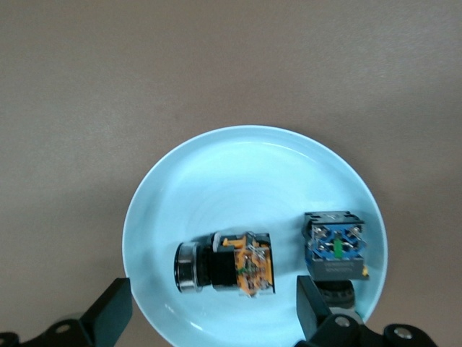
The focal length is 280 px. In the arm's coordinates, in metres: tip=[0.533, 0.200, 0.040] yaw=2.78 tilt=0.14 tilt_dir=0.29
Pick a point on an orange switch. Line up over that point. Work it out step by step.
Orange switch: pixel (238, 262)
Where the gripper would land: (221, 265)
Gap right in the image ≈ 0.011 m
Gap up in the image ≈ 0.001 m
Image right, in the arm's axes = (cos(yaw), sin(yaw)) = (cos(2.78), sin(2.78)) = (-0.935, 0.354)
Image up, in the arm's axes = (-sin(yaw), cos(yaw)) = (-0.354, -0.935)
Move = gap right * image right + gap up * image up = 0.011 * (-0.935, 0.354) + 0.001 * (-0.354, -0.935) = (-0.011, 0.003) m
Target = tip + move = (0.533, 0.200) + (-0.011, 0.003) = (0.522, 0.203) m
Length of the move = sqrt((-0.011)^2 + 0.003^2) = 0.011 m
Lined up before the move (within 0.02 m)? 0.011 < 0.02, so yes
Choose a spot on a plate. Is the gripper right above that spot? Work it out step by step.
Plate: pixel (238, 174)
Where the gripper would land: (221, 265)
Gap right in the image ≈ 0.010 m
Gap up in the image ≈ 0.056 m
Image right, in the arm's axes = (cos(yaw), sin(yaw)) = (cos(2.78), sin(2.78)) = (-0.935, 0.354)
Image up, in the arm's axes = (-sin(yaw), cos(yaw)) = (-0.354, -0.935)
Move = gap right * image right + gap up * image up = 0.010 * (-0.935, 0.354) + 0.056 * (-0.354, -0.935) = (-0.029, -0.049) m
Target = tip + move = (0.533, 0.200) + (-0.029, -0.049) = (0.504, 0.151) m
Length of the move = sqrt((-0.029)^2 + (-0.049)^2) = 0.057 m
Lined up (within 0.02 m)? 0.057 >= 0.02, so no
